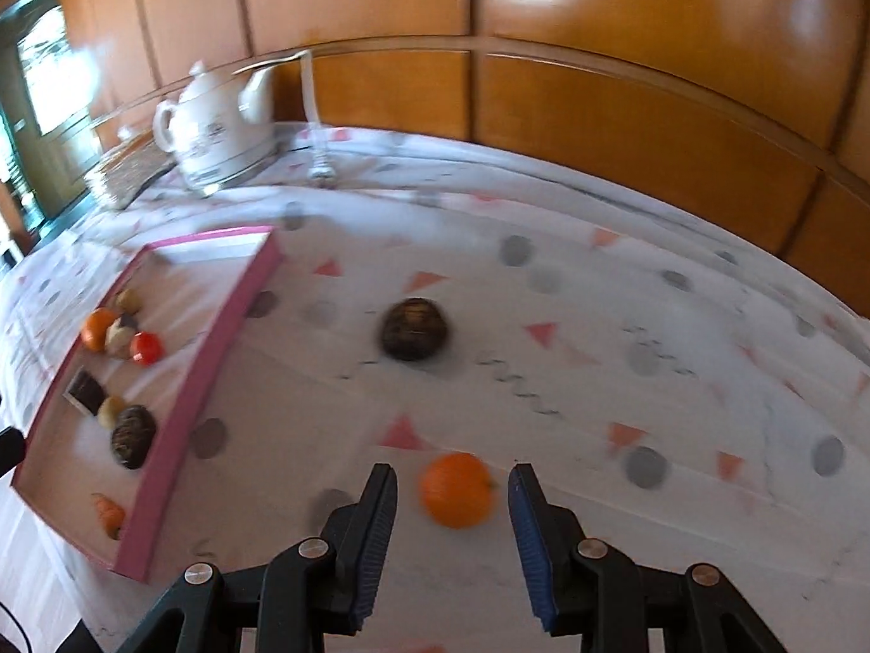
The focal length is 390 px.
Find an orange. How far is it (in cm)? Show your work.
Position in the image: (458, 489)
Endpoints: (440, 457), (474, 525)
Size in pixels = √((474 - 440)² + (525 - 457)²) = 76 px
Physical size ≈ 3.8 cm
Depth = focal length · physical size / size in pixels = 390 · 3.8 / 76 = 19.5 cm
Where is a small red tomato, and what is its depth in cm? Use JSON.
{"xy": [144, 347], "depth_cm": 23.8}
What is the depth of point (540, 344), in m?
0.270
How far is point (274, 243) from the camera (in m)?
0.304
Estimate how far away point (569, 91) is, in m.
0.310
